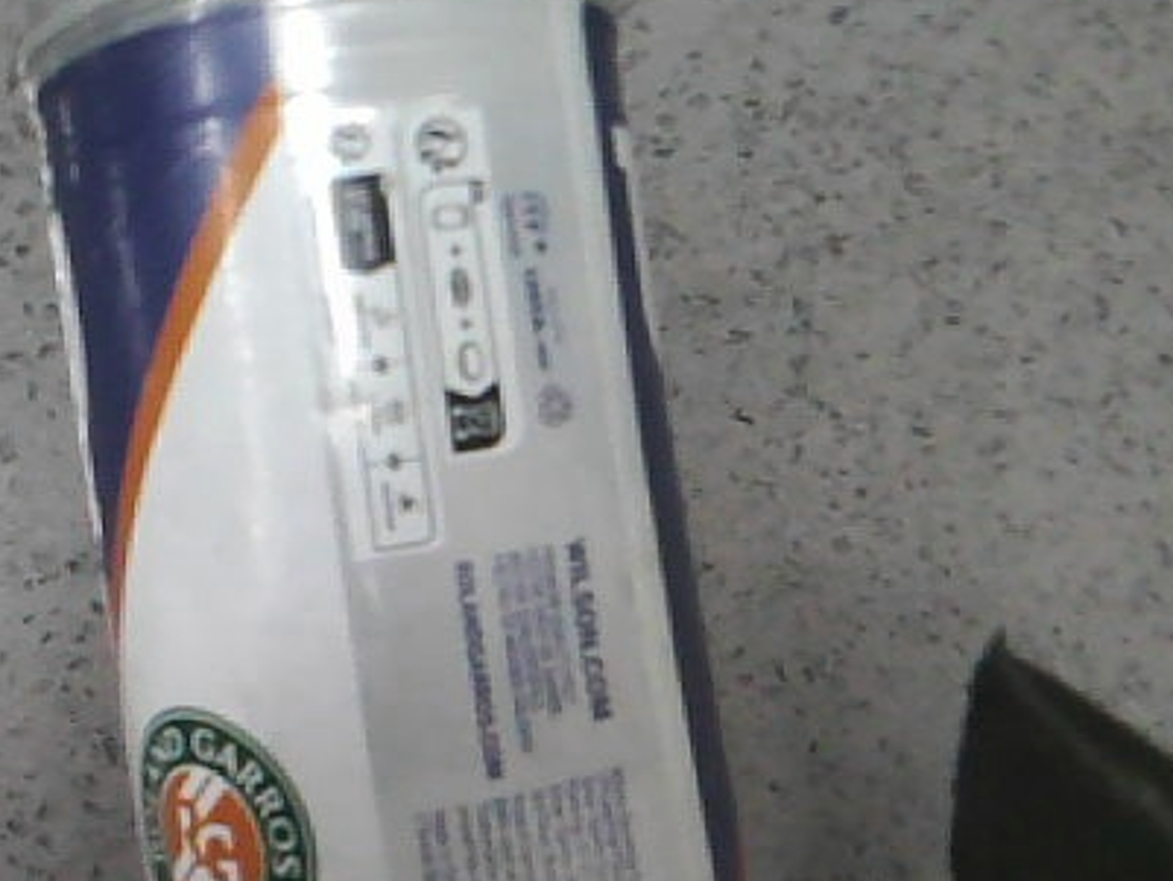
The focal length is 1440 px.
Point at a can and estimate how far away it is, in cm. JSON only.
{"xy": [419, 598], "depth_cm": 15.0}
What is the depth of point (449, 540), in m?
0.151
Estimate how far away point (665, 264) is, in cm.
23.5
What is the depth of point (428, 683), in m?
0.150
